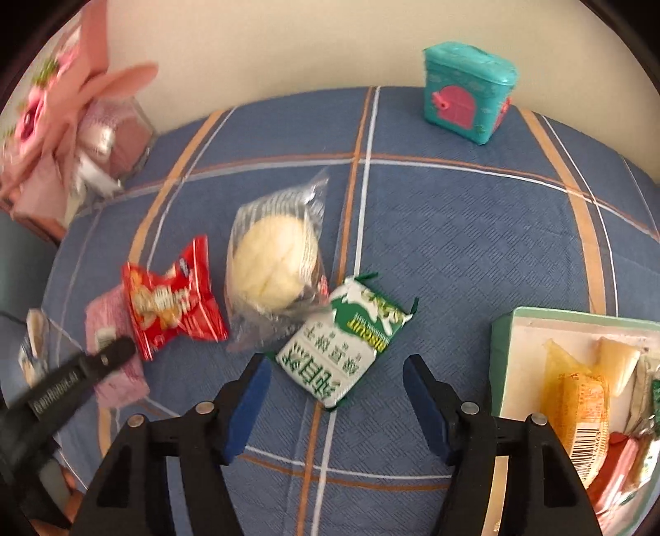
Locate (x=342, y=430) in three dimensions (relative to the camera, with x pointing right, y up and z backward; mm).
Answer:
(5, -82, -132)

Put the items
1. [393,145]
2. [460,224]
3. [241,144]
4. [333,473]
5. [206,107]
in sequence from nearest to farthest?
[333,473]
[460,224]
[393,145]
[241,144]
[206,107]

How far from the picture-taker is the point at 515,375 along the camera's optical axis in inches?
4.71

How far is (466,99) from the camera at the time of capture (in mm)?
149

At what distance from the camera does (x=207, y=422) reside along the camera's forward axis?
0.214 feet

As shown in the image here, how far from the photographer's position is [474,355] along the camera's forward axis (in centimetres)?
13.1

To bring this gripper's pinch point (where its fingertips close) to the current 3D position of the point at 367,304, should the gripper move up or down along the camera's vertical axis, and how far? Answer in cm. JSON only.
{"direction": "up", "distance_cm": 2.9}

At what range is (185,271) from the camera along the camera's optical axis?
0.151m

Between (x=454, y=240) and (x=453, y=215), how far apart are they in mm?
22

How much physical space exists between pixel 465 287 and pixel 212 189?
233 mm

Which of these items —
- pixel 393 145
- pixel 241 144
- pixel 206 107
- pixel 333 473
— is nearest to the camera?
pixel 333 473

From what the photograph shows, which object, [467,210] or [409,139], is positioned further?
[409,139]

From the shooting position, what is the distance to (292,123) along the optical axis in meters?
0.228

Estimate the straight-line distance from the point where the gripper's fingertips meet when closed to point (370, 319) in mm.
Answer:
28

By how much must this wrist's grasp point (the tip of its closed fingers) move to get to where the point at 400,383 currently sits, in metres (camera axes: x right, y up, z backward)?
(0.037, -0.017, -0.006)

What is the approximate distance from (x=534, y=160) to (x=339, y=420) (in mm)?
283

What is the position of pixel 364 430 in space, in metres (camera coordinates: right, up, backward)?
(0.018, -0.081, -0.130)

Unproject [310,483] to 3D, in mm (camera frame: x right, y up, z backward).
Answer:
(-14, -119, -123)

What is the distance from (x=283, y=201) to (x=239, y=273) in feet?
0.148

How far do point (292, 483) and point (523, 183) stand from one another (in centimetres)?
28.8

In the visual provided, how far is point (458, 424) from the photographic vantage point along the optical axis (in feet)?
0.218

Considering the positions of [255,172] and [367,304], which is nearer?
[367,304]

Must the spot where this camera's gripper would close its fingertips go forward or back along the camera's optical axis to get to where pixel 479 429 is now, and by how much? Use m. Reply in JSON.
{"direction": "back", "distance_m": 0.069}

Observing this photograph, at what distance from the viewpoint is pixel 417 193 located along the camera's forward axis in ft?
0.561

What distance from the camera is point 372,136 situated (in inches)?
7.85

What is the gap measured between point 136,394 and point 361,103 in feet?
1.146

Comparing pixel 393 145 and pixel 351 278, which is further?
pixel 393 145
